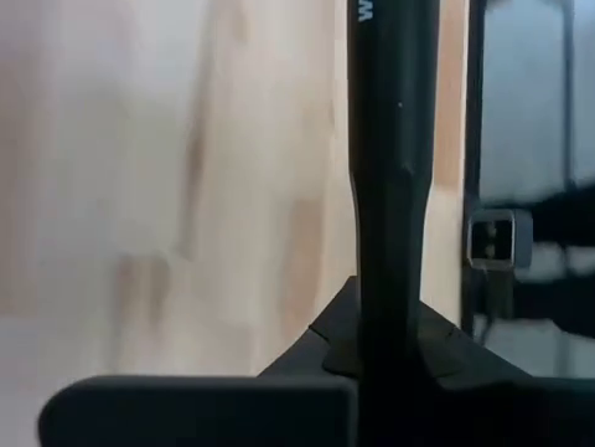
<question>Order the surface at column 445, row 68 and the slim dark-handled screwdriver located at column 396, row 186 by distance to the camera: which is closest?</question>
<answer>the slim dark-handled screwdriver located at column 396, row 186</answer>
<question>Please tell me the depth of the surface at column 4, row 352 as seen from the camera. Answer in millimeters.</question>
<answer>217 mm</answer>
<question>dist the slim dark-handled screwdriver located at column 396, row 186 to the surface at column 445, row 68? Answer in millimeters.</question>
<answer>338 mm</answer>
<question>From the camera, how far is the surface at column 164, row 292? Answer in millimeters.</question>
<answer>248 mm</answer>
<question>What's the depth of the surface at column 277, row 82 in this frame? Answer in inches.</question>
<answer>11.1 in</answer>
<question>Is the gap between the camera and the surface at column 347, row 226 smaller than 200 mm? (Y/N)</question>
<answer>N</answer>
